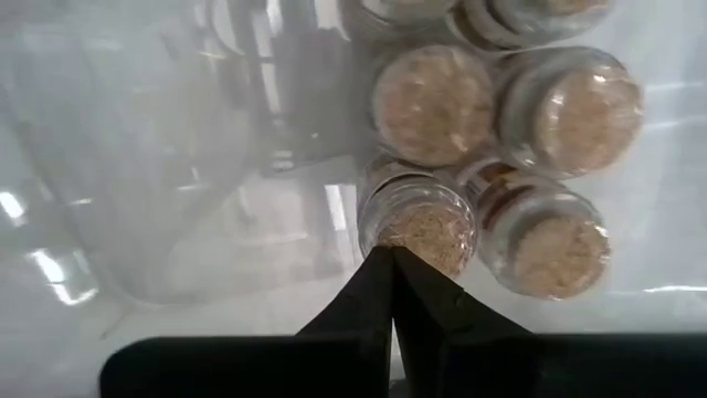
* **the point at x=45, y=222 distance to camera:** 6.7 in
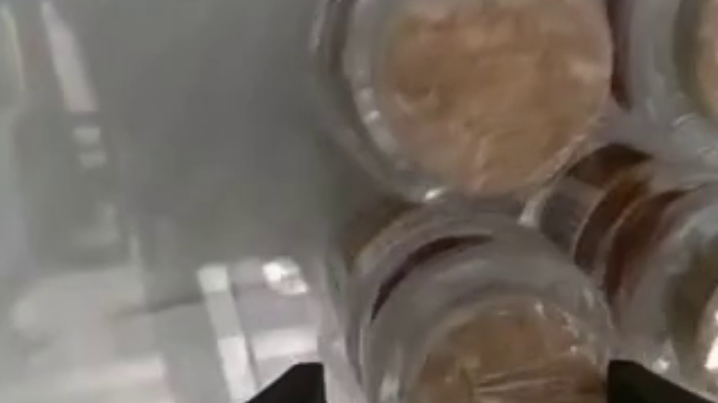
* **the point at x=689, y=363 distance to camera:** 4.1 in
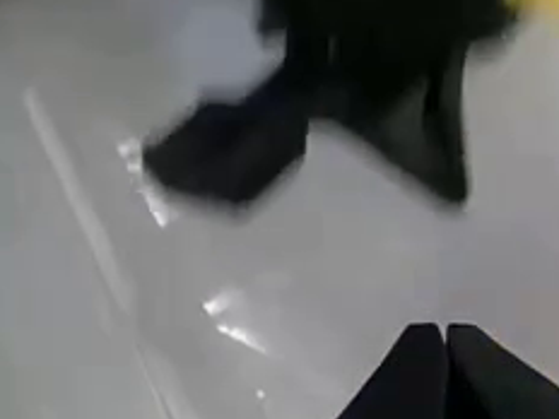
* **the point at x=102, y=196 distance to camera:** 18.5 in
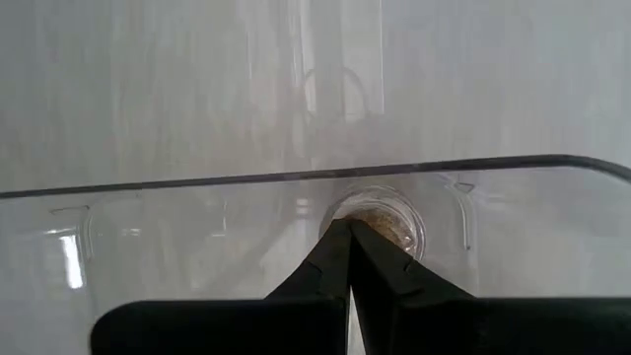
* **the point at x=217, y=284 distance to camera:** 7.0 in
